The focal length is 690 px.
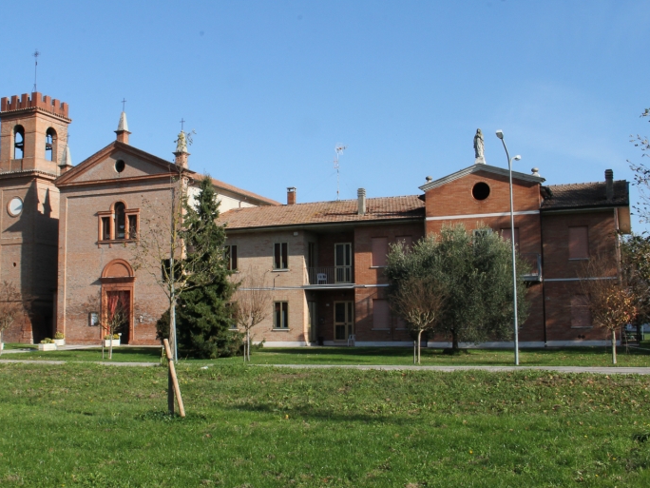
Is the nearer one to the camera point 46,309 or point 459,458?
point 459,458

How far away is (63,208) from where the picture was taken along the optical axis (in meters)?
41.7

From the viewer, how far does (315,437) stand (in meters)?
9.87

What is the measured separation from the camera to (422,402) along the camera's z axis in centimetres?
1357

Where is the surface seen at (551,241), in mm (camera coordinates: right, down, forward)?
(10969, -131, 33857)

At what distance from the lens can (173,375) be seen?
10823 millimetres

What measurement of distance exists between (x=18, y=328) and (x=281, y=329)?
1765cm

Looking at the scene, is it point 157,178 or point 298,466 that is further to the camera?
point 157,178

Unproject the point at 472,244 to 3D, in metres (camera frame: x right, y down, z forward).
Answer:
(6.54, 0.01, 30.82)

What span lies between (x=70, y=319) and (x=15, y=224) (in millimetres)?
8315

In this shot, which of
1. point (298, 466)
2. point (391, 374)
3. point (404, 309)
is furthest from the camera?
point (404, 309)

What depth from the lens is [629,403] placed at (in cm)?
1313

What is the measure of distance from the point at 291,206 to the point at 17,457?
33.3 metres

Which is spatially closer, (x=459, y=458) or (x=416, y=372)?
(x=459, y=458)

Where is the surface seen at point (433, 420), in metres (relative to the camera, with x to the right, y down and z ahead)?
(1.78, 2.89, 11.29)

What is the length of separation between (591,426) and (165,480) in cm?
654

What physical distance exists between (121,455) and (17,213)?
39.7 metres

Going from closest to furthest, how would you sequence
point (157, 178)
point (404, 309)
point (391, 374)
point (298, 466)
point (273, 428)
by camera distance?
point (298, 466)
point (273, 428)
point (391, 374)
point (404, 309)
point (157, 178)

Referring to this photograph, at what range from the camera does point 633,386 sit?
48.7 ft

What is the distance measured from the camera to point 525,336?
33.8m

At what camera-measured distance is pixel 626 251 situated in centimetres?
1260

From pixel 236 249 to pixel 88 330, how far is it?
10.0 m

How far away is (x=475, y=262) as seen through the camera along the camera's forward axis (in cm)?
3010
